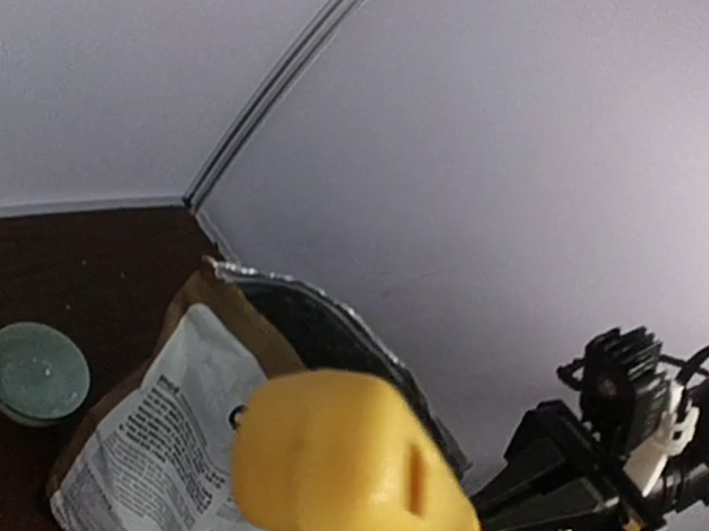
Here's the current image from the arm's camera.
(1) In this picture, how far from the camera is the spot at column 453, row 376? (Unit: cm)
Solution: Roughly 78 cm
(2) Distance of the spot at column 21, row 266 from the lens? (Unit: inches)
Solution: Roughly 23 in
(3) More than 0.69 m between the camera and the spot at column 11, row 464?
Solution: No
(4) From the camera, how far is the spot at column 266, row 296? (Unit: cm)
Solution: Roughly 33 cm
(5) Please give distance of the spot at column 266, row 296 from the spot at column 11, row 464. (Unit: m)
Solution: Roughly 0.32 m
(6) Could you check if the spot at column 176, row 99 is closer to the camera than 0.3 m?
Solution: No
